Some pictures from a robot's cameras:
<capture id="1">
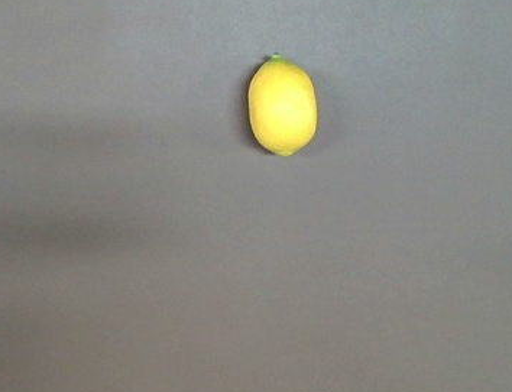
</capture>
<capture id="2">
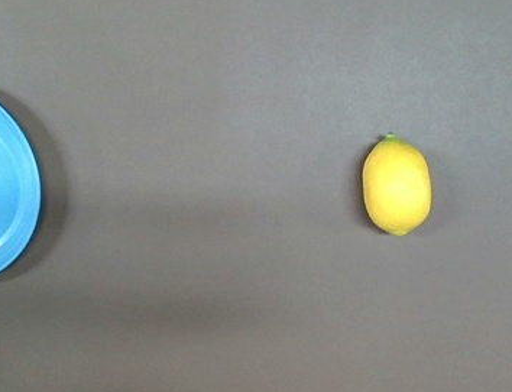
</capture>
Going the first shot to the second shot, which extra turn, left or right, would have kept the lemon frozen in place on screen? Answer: right
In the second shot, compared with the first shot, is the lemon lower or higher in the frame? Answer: lower
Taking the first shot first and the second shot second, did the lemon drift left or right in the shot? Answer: right
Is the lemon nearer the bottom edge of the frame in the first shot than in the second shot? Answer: no
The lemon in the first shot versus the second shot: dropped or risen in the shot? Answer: risen
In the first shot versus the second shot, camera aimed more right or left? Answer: right
